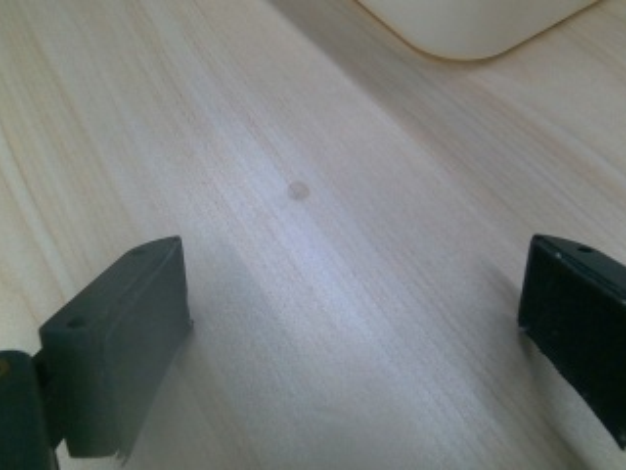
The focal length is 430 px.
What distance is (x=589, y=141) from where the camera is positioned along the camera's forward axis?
0.409 ft

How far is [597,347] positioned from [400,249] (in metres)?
0.052

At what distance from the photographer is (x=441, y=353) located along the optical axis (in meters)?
0.097

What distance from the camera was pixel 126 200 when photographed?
119 millimetres

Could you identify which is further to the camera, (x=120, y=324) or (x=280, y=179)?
(x=280, y=179)

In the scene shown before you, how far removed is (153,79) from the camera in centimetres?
14.2

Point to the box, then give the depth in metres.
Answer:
[470, 24], 0.128 metres

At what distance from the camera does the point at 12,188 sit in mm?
123

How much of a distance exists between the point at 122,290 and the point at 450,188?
0.289 feet

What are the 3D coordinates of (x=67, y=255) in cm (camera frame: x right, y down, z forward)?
(-6.5, 0.5, 11.2)

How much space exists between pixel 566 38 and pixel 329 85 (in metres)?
0.085

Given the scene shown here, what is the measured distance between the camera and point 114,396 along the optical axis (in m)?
0.060

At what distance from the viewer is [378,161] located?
0.123 meters

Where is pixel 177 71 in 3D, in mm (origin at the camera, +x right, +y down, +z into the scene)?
(-46, -55, 144)

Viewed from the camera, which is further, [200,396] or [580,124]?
[580,124]

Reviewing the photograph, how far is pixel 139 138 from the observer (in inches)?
5.12

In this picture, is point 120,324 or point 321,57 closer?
point 120,324

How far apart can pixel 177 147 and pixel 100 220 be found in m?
0.030
